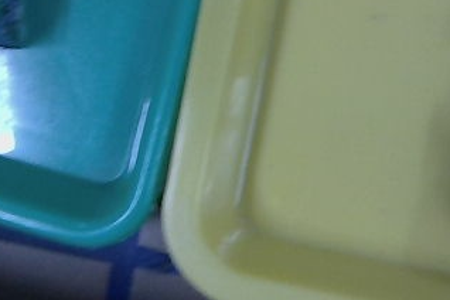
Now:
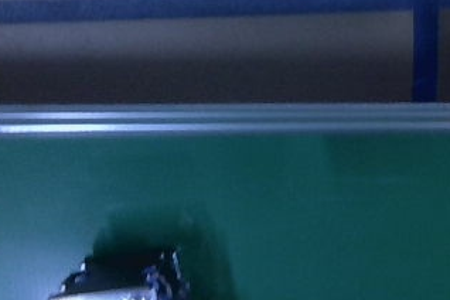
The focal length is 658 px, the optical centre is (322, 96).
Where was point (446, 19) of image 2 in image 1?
[140, 280]
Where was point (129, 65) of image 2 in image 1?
out of view
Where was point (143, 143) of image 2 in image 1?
out of view
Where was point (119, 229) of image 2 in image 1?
out of view
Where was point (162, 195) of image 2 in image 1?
out of view
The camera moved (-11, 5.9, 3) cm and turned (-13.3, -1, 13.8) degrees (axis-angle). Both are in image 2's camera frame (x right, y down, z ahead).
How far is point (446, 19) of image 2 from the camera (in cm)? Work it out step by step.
In image 1: (140, 280)
Lens distortion: small
With the camera's turn undone = (140, 280) rotated by (13.3, 1, -13.8) degrees = (189, 158)
Disparity in x = 189 − 446 = -257 px
Pixels from centre = 189 − 322 = -133 px
Depth = (focal length × move right − pixels from centre × move ahead) / disparity = (658 × (-11) − (-133) × 3) / (-257) = (-7238 − (-399)) / (-257) = -6839 / (-257) = 26.6 cm
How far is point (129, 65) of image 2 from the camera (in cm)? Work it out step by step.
In image 1: out of view, so can't triangulate
Estimated depth ≈ 27.1 cm
